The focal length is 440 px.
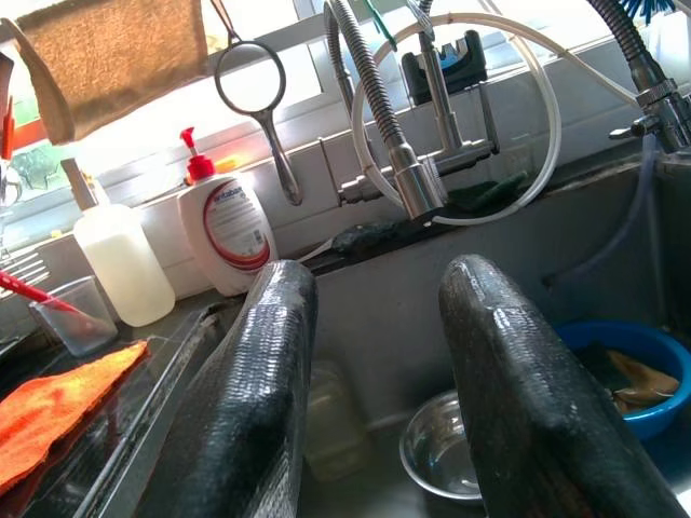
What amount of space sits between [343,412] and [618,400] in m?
0.278

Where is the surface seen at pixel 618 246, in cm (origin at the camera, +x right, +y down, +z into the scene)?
(30.8, -1.2, 49.1)

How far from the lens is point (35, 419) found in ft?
1.150

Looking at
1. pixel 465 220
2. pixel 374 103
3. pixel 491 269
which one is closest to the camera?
pixel 491 269

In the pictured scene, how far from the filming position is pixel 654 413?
374 mm

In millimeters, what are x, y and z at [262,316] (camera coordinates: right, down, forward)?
(-14, 10, 72)

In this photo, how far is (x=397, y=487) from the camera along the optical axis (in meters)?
0.454

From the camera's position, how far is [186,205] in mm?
469

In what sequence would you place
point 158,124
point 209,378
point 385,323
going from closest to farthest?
point 209,378 < point 385,323 < point 158,124

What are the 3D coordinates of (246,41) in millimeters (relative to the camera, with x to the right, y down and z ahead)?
(-113, -241, 483)

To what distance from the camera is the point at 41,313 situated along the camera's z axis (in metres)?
0.468

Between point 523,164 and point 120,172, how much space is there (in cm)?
51.9

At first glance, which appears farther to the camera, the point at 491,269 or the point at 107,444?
the point at 107,444

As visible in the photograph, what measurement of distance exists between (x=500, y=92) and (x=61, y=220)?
592mm

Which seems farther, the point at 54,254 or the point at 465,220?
the point at 54,254

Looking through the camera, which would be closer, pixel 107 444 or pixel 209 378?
pixel 209 378

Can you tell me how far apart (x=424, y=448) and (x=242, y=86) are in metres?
0.449

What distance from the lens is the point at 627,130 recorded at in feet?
1.076

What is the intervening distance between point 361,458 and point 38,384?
0.339 meters

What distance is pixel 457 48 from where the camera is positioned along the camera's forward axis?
1.598 feet

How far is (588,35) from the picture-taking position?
0.523 m

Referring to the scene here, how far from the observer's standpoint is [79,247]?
0.523 meters

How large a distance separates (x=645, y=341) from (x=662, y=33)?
13.18 inches
